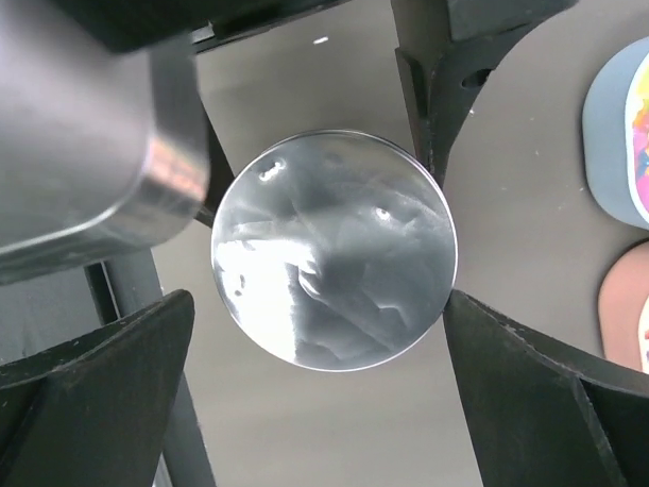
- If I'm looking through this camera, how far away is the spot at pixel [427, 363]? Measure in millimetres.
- 262mm
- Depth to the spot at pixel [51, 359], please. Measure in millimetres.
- 86mm
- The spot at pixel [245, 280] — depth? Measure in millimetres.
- 144mm
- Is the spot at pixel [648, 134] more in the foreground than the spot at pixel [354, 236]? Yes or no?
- No
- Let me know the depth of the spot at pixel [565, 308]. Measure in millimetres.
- 255mm
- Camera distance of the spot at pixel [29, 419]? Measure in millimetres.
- 68mm
